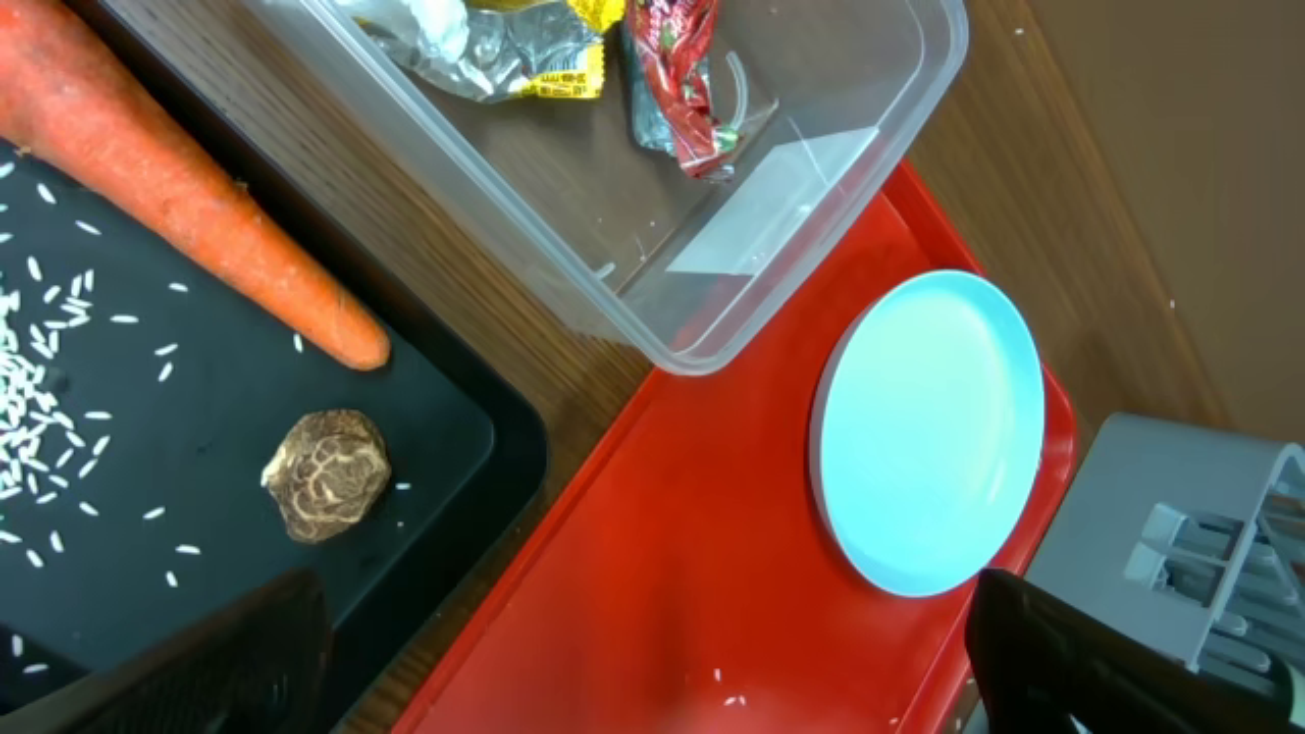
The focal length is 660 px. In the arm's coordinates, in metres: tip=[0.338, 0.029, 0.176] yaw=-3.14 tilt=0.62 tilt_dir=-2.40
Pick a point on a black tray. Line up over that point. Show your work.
Black tray: at (196, 427)
Going straight down, the gripper lands at: (429, 429)
Offset right in the picture ≈ -0.077 m
Offset up in the picture ≈ 0.005 m
Picture right, in the arm's axes = (cos(yaw), sin(yaw)) = (cos(-3.14), sin(-3.14)) = (-1.000, -0.002)
Picture up, in the arm's axes = (-sin(yaw), cos(yaw)) = (0.002, -1.000)
Move = offset right × picture right + offset up × picture up = -0.077 × (-1.000, -0.002) + 0.005 × (0.002, -1.000) = (0.077, -0.005) m
New position = tip + move = (0.338, 0.029) + (0.077, -0.005) = (0.415, 0.024) m
Distance to move = √(0.077² + (-0.005)²) = 0.077 m
Lined up before the move (within 0.02 m)? 0.077 ≥ 0.02, so no
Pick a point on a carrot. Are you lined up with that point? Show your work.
Carrot: at (84, 115)
Going straight down, the gripper lands at: (429, 429)
Offset right in the picture ≈ -0.096 m
Offset up in the picture ≈ 0.096 m
Picture right, in the arm's axes = (cos(yaw), sin(yaw)) = (cos(-3.14), sin(-3.14)) = (-1.000, -0.002)
Picture up, in the arm's axes = (-sin(yaw), cos(yaw)) = (0.002, -1.000)
Move = offset right × picture right + offset up × picture up = -0.096 × (-1.000, -0.002) + 0.096 × (0.002, -1.000) = (0.096, -0.096) m
New position = tip + move = (0.338, 0.029) + (0.096, -0.096) = (0.434, -0.067) m
Distance to move = √(0.096² + (-0.096)²) = 0.136 m
Lined up (within 0.02 m)? 0.136 ≥ 0.02, so no
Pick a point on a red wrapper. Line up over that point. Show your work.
Red wrapper: at (667, 60)
Going straight down, the gripper lands at: (429, 429)
Offset right in the picture ≈ 0.095 m
Offset up in the picture ≈ 0.156 m
Picture right, in the arm's axes = (cos(yaw), sin(yaw)) = (cos(-3.14), sin(-3.14)) = (-1.000, -0.002)
Picture up, in the arm's axes = (-sin(yaw), cos(yaw)) = (0.002, -1.000)
Move = offset right × picture right + offset up × picture up = 0.095 × (-1.000, -0.002) + 0.156 × (0.002, -1.000) = (-0.095, -0.156) m
New position = tip + move = (0.338, 0.029) + (-0.095, -0.156) = (0.243, -0.127) m
Distance to move = √((-0.095)² + (-0.156)²) = 0.183 m
Lined up before the move (within 0.02 m)? 0.183 ≥ 0.02, so no
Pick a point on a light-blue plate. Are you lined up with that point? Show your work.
Light-blue plate: at (930, 408)
Going straight down, the gripper lands at: (429, 429)
Offset right in the picture ≈ 0.286 m
Offset up in the picture ≈ -0.003 m
Picture right, in the arm's axes = (cos(yaw), sin(yaw)) = (cos(-3.14), sin(-3.14)) = (-1.000, -0.002)
Picture up, in the arm's axes = (-sin(yaw), cos(yaw)) = (0.002, -1.000)
Move = offset right × picture right + offset up × picture up = 0.286 × (-1.000, -0.002) + (-0.003) × (0.002, -1.000) = (-0.286, 0.002) m
New position = tip + move = (0.338, 0.029) + (-0.286, 0.002) = (0.052, 0.031) m
Distance to move = √((-0.286)² + 0.002²) = 0.286 m
Lined up (within 0.02 m)? 0.286 ≥ 0.02, so no
